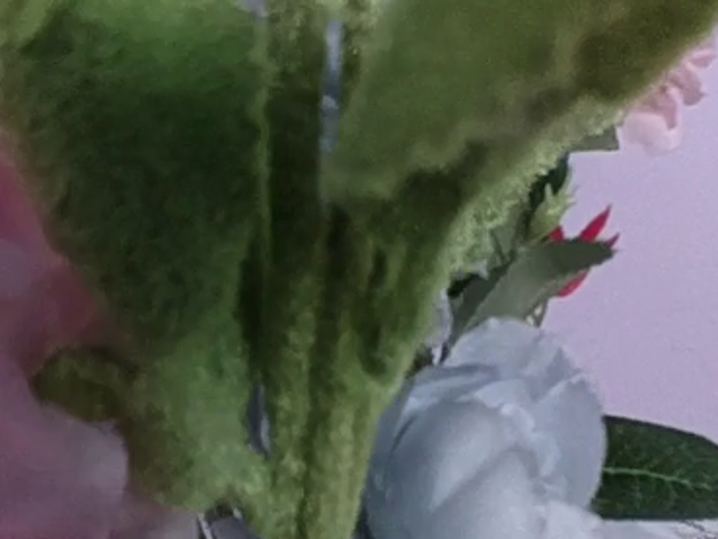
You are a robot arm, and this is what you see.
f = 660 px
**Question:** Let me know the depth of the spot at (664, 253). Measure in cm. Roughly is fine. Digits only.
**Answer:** 47

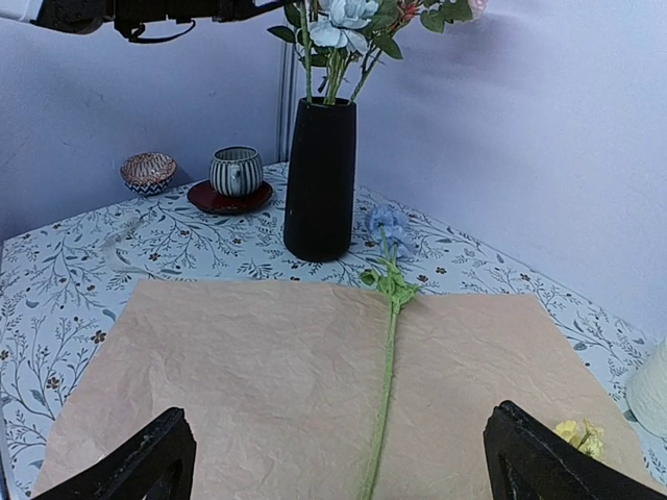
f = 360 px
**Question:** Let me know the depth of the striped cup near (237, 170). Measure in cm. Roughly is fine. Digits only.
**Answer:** 57

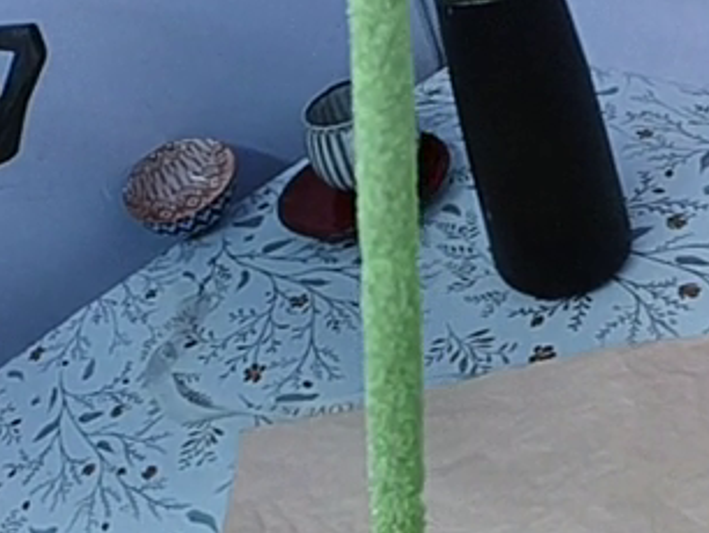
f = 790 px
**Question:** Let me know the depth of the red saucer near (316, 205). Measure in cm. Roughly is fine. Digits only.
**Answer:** 69

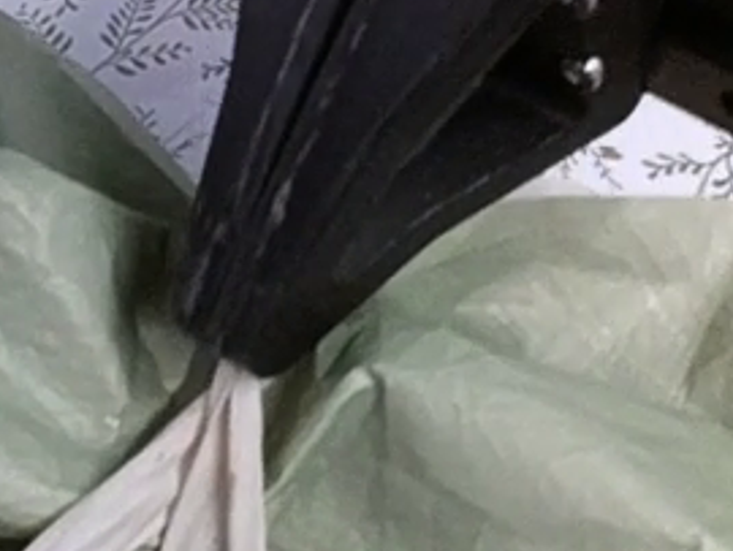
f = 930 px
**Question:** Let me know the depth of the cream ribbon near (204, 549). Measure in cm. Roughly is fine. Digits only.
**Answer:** 12

